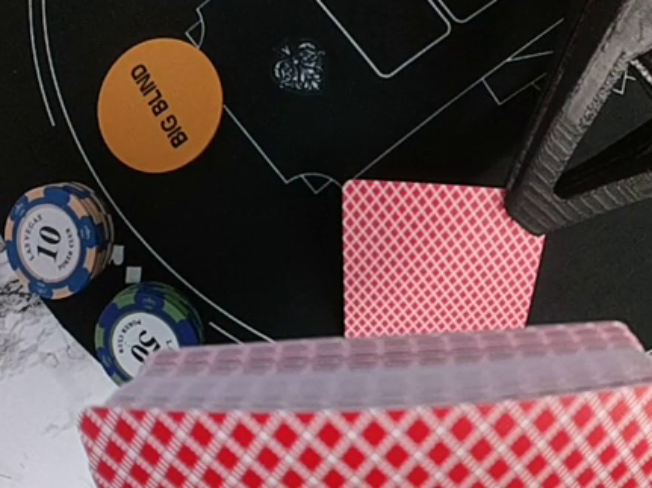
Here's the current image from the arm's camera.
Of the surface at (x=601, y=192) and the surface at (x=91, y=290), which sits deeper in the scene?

the surface at (x=91, y=290)

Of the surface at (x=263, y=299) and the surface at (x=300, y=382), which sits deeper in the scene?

the surface at (x=263, y=299)

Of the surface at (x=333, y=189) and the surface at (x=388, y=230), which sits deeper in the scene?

the surface at (x=333, y=189)

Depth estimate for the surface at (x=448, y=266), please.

approx. 14.9 centimeters

